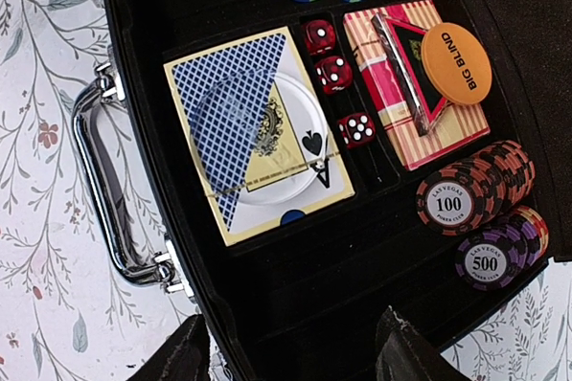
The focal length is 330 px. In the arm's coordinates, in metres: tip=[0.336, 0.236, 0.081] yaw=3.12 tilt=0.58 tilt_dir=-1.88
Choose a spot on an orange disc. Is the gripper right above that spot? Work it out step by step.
Orange disc: pixel (457, 77)
Spot straight below the gripper: (269, 281)
Gap right in the picture: about 0.098 m
Gap up in the picture: about 0.101 m
Picture right, in the arm's axes = (cos(yaw), sin(yaw)) = (cos(3.12), sin(3.12)) = (-1.000, 0.022)
Picture up, in the arm's axes = (-sin(yaw), cos(yaw)) = (-0.022, -1.000)
Move = gap right * picture right + gap up * picture up = 0.098 * (-1.000, 0.022) + 0.101 * (-0.022, -1.000) = (-0.100, -0.099) m
Goal = tip + move = (0.336, 0.236) + (-0.100, -0.099) = (0.236, 0.137) m
Distance to move = sqrt((-0.100)^2 + (-0.099)^2) = 0.141 m
Lined up (within 0.02 m)? 0.141 >= 0.02, so no
